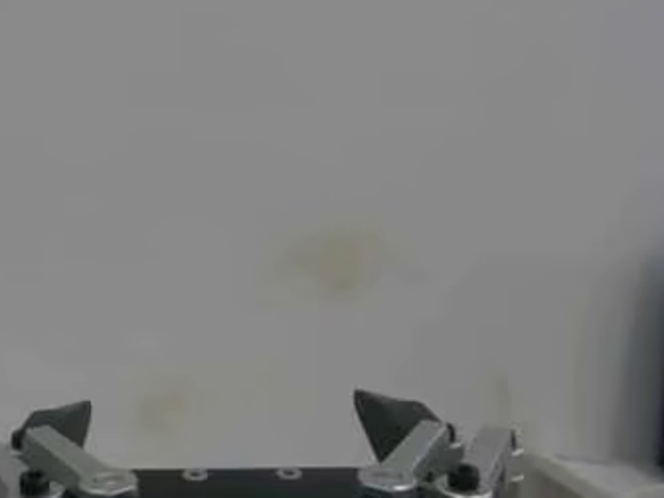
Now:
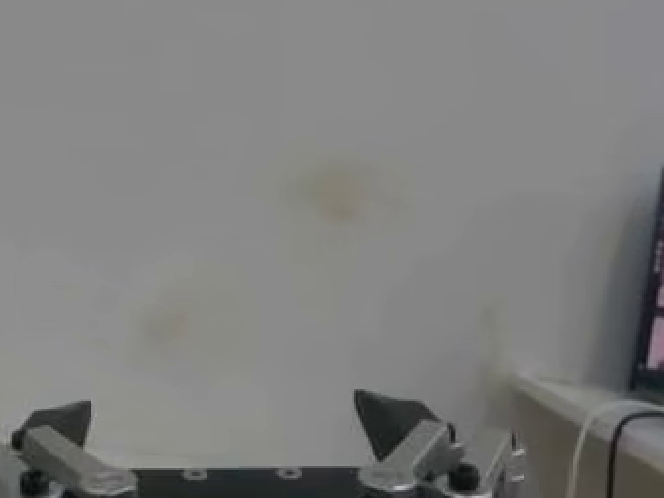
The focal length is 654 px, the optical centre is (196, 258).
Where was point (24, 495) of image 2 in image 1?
on the gripper
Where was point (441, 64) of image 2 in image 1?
[438, 128]
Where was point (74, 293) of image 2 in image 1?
[62, 373]
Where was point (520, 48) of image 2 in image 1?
[518, 110]
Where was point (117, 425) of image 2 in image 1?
out of view
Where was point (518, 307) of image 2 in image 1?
[532, 378]
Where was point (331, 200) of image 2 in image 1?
[329, 271]
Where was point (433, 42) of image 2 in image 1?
[429, 107]
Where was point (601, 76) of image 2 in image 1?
[604, 136]
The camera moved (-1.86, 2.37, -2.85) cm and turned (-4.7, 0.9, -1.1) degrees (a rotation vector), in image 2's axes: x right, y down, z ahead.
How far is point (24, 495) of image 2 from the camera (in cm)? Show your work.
Same point in image 1: it moves with the camera, so can't triangulate
Depth by eye ~ 14.7 cm
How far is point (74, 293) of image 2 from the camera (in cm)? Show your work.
Same point in image 1: (62, 373)
Lens distortion: small
With the camera's turn undone = (62, 373) rotated by (4.7, -0.9, 1.1) degrees = (51, 316)
Shift in x = 51 - 74 = -23 px
Pixels from centre = 51 - 196 = -145 px
Depth = (focal length * move right - pixels from centre * move ahead) / shift = (654 * (-1.86) - (-145) * (-2.85)) / (-23) = (-1216.44 - 413.25) / (-23) = -1629.69 / (-23) = 70.9 cm
